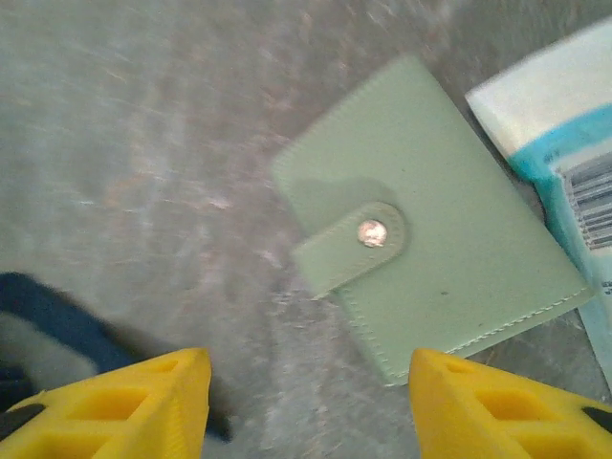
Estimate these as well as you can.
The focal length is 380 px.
Q1. A gripper sweeps horizontally across the image from the left edge to the right edge. Which does it pass first, the green wallet or the white-and-blue package?
A1. the green wallet

Q2. If the gripper visits the green wallet and then comes home, is the homeward part of the trip rightward as seen from the wrist camera?
A2. no

Q3. If pixel rows were numbered from the bottom of the photo upward, which of the white-and-blue package or the green wallet would sit on a higher-numbered row?
A3. the white-and-blue package

Q4. If you kept only the pixel columns with index below width / 2, would the white-and-blue package still be visible?
A4. no

Q5. With a dark bar growing down from the image's top, would the green wallet stay uncovered longer than the white-and-blue package?
A5. yes

